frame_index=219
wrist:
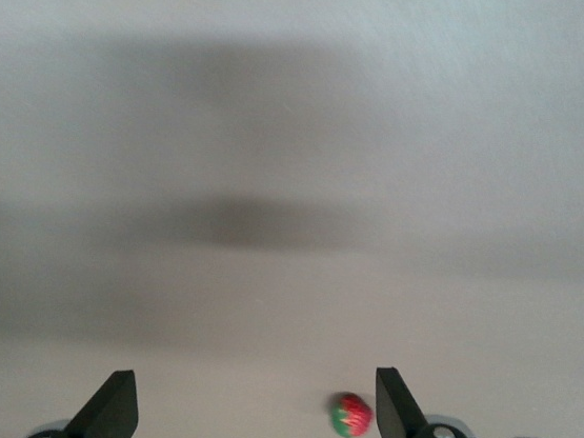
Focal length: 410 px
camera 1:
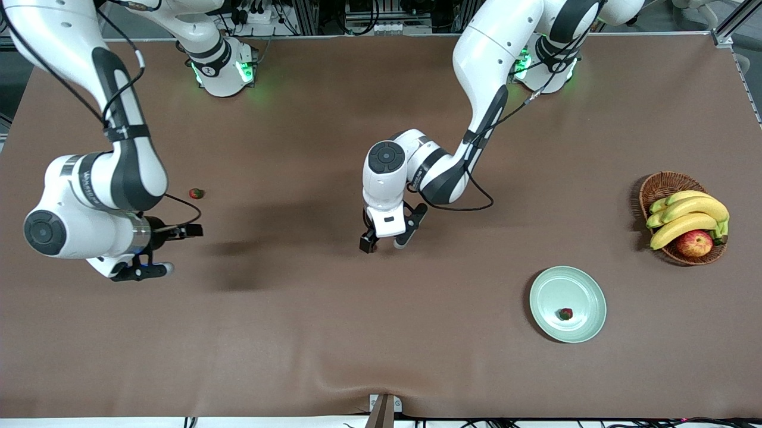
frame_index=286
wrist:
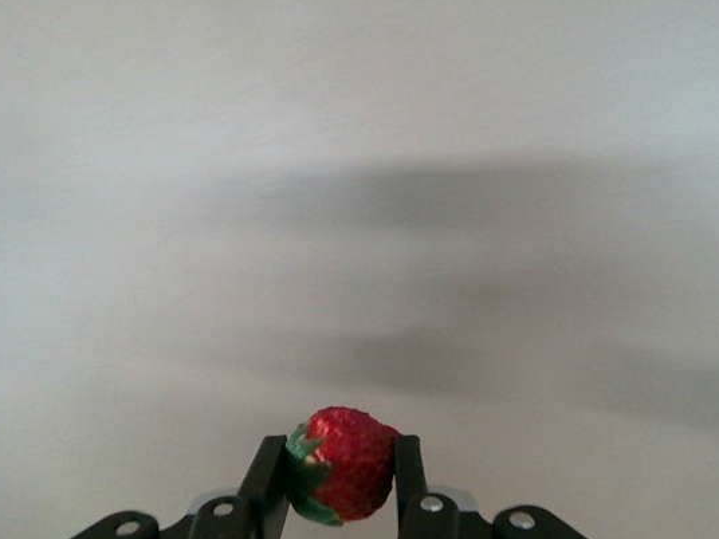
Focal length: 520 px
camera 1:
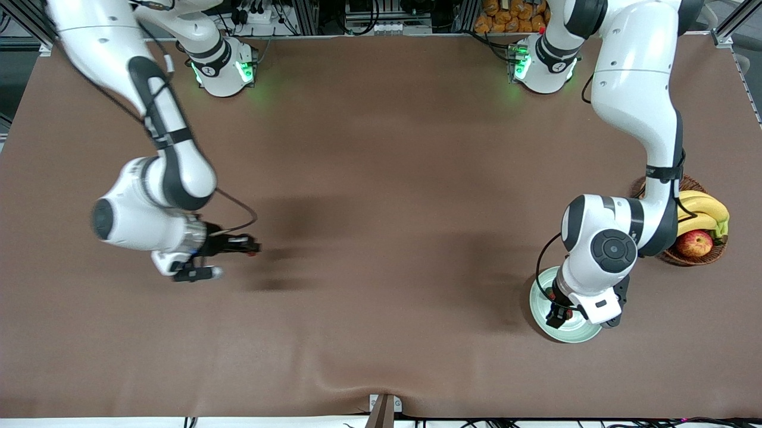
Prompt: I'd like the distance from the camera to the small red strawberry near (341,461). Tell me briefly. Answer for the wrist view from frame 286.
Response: Somewhere near 0.138 meters.

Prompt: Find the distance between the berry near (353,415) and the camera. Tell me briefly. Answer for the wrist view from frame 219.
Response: I'd estimate 0.334 meters.

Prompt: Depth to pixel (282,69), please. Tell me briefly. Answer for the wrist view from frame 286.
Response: It's roughly 0.267 meters from the lens.

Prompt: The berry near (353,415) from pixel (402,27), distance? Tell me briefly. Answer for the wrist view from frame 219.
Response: About 0.290 meters.

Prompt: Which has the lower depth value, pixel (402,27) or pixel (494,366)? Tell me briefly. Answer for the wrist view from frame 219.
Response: Should be pixel (402,27).

